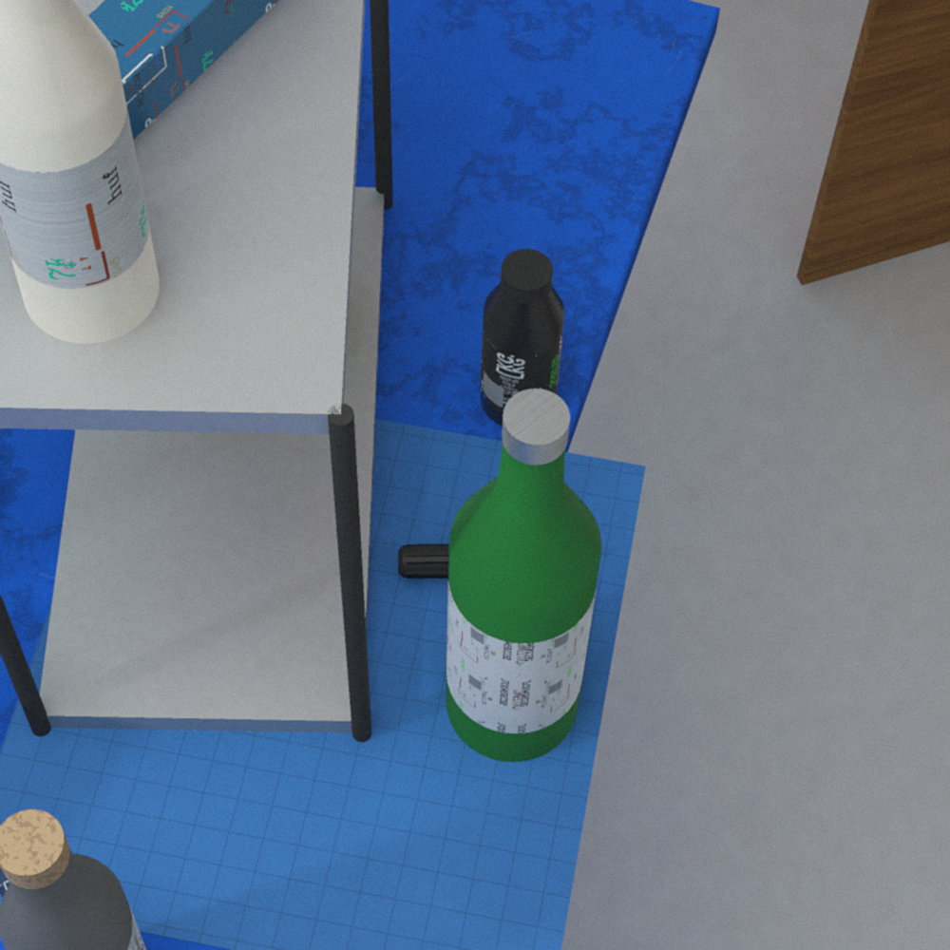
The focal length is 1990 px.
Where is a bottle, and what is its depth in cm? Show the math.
Pixel: (521, 592)
Endpoints: (448, 573), (597, 577)
Span in pixels = √((597 - 448)² + (577 - 573)²) = 149 px
True span ≈ 7.4 cm
Depth = focal length × true span / span in pixels = 1990 × 7.4 / 149 = 98.8 cm
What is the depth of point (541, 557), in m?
0.952
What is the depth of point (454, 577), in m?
0.990
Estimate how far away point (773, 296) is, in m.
2.289
